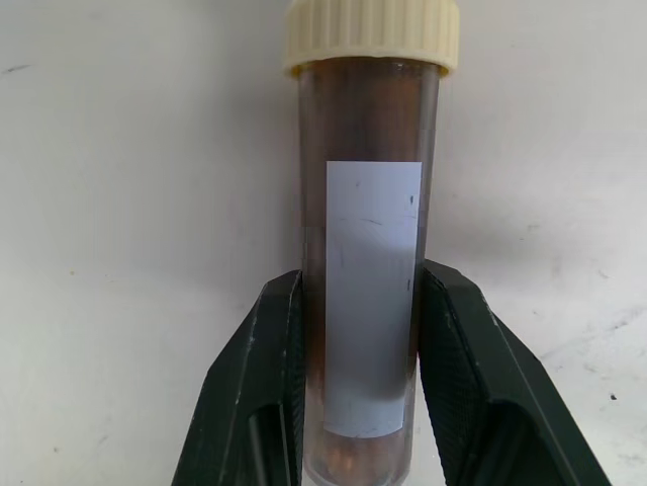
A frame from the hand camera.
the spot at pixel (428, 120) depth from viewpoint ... 7.5cm
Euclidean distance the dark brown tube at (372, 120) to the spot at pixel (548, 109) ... 5.4cm
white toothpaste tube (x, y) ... not in this picture
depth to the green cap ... not found
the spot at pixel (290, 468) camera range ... 6.5cm
